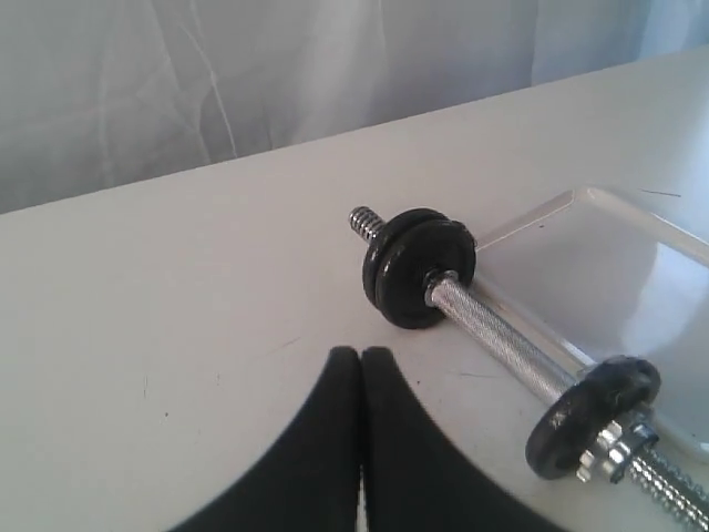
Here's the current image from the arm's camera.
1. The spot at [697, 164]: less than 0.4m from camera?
no
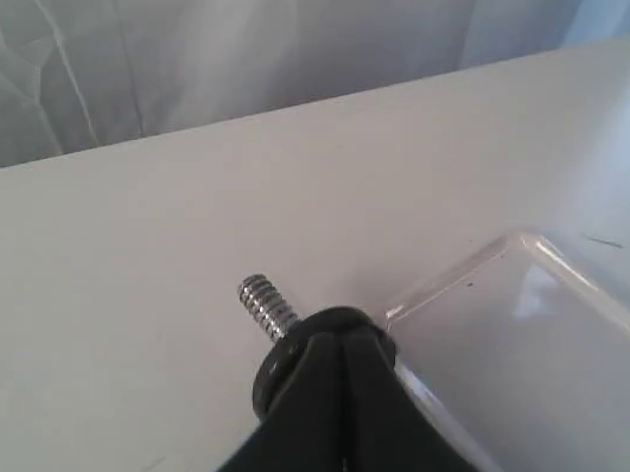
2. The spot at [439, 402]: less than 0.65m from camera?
yes
